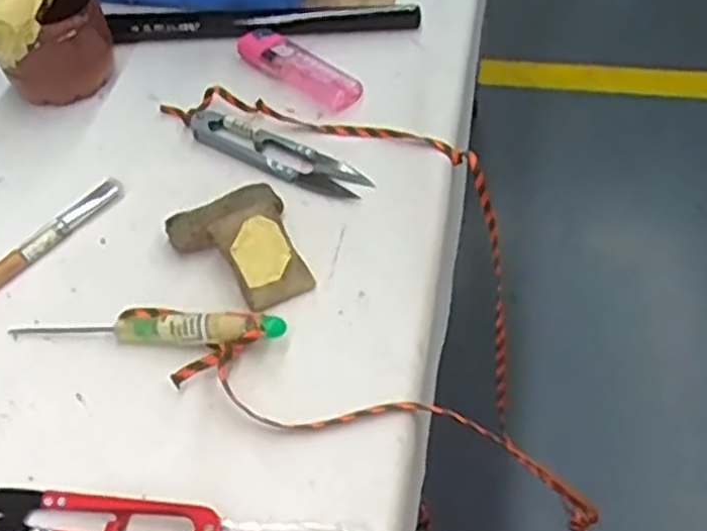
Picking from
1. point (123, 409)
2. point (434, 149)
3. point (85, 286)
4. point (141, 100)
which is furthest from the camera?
point (141, 100)

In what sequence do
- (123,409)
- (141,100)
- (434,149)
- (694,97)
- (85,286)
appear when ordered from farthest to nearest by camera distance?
(694,97)
(141,100)
(434,149)
(85,286)
(123,409)

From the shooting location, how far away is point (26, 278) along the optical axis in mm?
357

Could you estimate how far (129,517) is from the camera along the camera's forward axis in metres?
0.279

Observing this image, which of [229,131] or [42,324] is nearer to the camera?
[42,324]

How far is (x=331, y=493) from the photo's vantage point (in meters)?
0.283

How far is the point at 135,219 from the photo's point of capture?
14.92 inches

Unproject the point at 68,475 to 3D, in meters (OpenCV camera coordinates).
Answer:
(-0.106, 0.078, 0.294)

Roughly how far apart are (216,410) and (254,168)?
0.136m

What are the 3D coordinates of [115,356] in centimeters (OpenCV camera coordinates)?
(-9.8, 3.8, 32.7)

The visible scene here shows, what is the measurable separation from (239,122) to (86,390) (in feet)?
0.537

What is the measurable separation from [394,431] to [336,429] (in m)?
0.022

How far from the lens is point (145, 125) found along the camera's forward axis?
1.395 feet

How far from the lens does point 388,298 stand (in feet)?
1.115

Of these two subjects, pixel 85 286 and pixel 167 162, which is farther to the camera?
pixel 167 162

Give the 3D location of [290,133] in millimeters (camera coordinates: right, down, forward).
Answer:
(-32, -67, 407)

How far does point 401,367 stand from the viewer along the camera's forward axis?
0.318 meters

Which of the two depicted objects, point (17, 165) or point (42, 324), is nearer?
point (42, 324)

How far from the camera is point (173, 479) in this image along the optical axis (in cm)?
29.3

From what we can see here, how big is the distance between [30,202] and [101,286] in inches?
2.93

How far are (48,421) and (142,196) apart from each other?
0.125m

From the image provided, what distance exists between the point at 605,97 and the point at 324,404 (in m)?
1.294

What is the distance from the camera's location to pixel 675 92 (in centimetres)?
137.2
